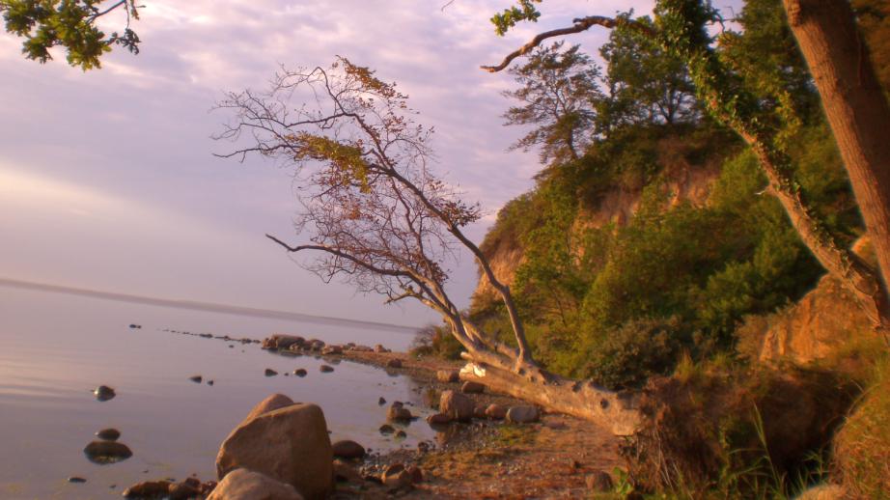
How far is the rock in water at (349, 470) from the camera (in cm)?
752.0
